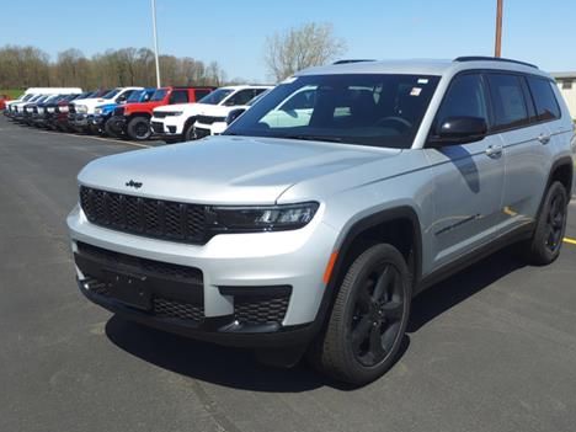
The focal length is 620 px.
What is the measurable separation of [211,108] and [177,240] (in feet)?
50.0

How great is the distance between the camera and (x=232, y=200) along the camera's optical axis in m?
2.91

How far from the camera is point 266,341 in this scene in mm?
2985

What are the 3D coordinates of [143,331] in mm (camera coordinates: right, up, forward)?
(-985, -790, 4247)

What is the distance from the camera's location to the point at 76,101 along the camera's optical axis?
88.6 feet

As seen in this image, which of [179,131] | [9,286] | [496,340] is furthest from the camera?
[179,131]

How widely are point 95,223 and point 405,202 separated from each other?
177cm

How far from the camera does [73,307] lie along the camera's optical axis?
4805 millimetres

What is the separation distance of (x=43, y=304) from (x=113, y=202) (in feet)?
6.26

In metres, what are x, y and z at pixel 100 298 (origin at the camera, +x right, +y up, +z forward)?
(-1.06, -0.47, 3.53)

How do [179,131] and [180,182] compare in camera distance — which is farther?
[179,131]

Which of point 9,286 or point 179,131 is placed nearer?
point 9,286

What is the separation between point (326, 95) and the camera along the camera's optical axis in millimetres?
4512

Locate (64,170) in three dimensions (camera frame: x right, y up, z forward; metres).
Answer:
(-4.76, 0.97, 13.45)

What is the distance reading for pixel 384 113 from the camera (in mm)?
4107

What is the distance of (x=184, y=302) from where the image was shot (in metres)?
3.04

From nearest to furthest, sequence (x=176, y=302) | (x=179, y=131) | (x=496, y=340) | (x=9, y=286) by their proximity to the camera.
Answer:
(x=176, y=302)
(x=496, y=340)
(x=9, y=286)
(x=179, y=131)

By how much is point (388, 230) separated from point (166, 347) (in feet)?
5.27

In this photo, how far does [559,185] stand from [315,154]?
3.33 m

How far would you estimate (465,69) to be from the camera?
4.45m

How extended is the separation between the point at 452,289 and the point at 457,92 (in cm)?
171

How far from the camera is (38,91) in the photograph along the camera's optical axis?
4170 centimetres
